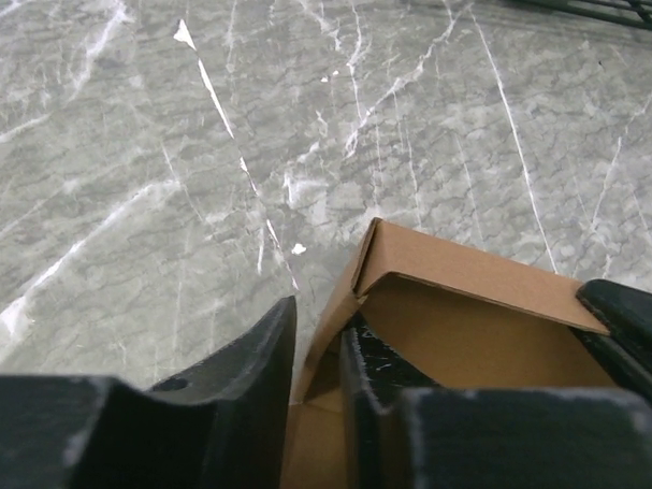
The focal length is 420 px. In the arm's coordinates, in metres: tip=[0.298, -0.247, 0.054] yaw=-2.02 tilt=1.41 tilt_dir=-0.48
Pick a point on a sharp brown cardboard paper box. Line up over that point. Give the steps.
Sharp brown cardboard paper box: at (479, 319)
Spot straight below the gripper: (302, 346)
Error right in the picture: about 0.054 m
Error up in the picture: about -0.005 m, after correcting for the viewing angle (in raw pixels, the point is above the landing spot)
Picture right, in the arm's axes = (cos(yaw), sin(yaw)) = (cos(-2.02), sin(-2.02)) = (-0.434, -0.901)
Picture up, in the arm's axes = (-sin(yaw), cos(yaw)) = (0.901, -0.434)
Move = error right * picture right + error up * picture up = 0.054 * (-0.434, -0.901) + (-0.005) * (0.901, -0.434) = (-0.028, -0.046) m
New position = tip + move = (0.298, -0.247) + (-0.028, -0.046) = (0.270, -0.293) m
Distance to move = sqrt((-0.028)^2 + (-0.046)^2) = 0.054 m
Lined up before the move (within 0.02 m)? 0.054 >= 0.02, so no
